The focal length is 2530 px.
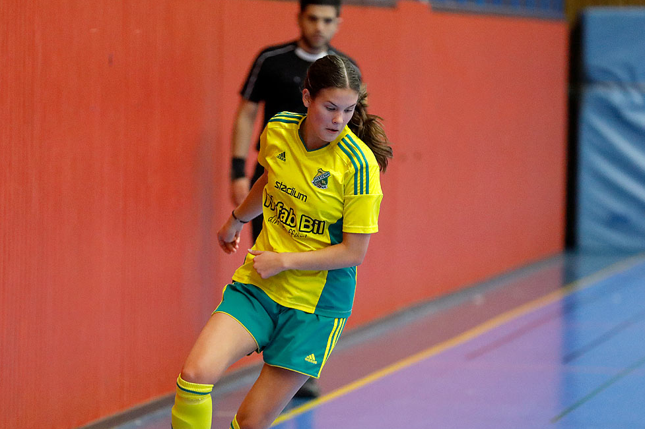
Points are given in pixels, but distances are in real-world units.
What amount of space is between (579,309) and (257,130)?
617cm

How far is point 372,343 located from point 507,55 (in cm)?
776

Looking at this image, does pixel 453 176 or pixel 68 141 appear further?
pixel 453 176

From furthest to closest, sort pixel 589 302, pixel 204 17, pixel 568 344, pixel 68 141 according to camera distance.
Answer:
pixel 589 302 > pixel 568 344 > pixel 204 17 > pixel 68 141

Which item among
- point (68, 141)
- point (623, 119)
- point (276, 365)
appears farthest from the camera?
point (623, 119)

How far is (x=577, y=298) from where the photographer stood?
22.6m

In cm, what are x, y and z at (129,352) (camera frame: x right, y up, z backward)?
(-105, -75, -1371)

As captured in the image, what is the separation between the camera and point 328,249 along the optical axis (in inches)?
362

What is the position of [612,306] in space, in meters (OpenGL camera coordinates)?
(2.48, -0.79, -21.63)

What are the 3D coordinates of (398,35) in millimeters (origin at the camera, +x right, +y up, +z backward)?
(621, 1470, -20725)

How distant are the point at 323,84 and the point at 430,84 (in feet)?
43.3

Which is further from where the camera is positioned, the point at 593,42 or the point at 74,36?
the point at 593,42

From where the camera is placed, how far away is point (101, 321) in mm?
13156

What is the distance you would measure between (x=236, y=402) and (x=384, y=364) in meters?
2.39

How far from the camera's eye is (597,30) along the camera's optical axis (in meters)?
29.2

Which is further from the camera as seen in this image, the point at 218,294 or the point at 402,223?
the point at 402,223

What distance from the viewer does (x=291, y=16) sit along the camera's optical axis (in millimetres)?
17303

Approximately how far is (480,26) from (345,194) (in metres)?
15.3

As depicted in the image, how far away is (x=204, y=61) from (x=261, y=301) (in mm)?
5562

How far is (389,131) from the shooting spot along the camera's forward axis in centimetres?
2032

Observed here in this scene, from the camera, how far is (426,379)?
16.1 metres

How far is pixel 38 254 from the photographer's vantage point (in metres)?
12.0

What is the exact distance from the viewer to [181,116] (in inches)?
568
